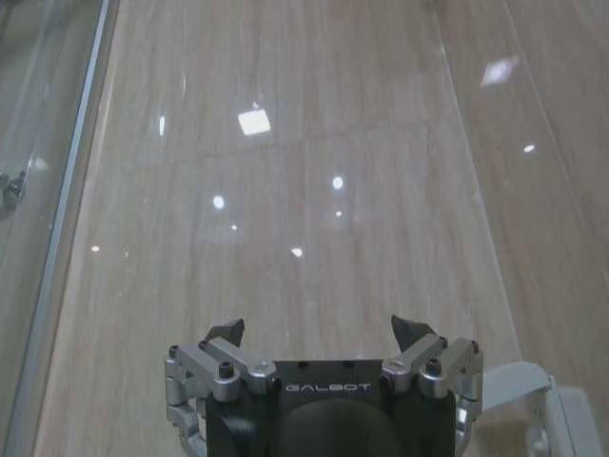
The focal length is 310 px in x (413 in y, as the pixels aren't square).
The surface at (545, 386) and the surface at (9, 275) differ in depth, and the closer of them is the surface at (545, 386).
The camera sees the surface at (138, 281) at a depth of 82 cm.
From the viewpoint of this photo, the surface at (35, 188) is 81 cm away.
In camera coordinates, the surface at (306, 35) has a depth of 101 cm.
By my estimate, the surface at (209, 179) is 90 cm from the camera.
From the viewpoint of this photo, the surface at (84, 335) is 78 cm away.
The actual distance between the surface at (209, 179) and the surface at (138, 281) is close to 28 cm.
